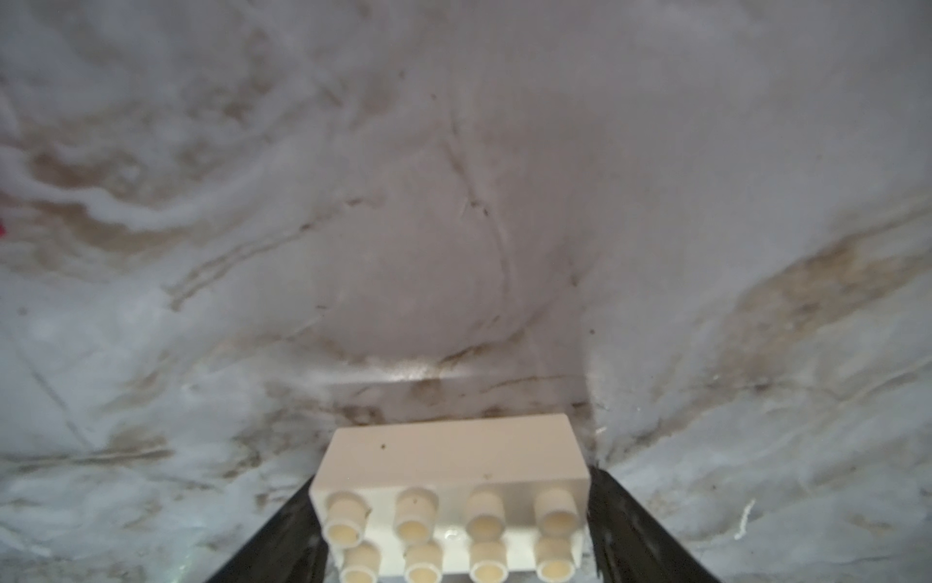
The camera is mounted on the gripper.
(1) Tell me the gap between the fingertips and the white brick. Answer in millimetres. Roughly is fine. Just the number.
Solution: 23
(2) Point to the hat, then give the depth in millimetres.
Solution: Not in this picture.
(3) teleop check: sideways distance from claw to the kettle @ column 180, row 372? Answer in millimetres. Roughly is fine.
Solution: Not in frame.
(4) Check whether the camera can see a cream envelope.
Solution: No.
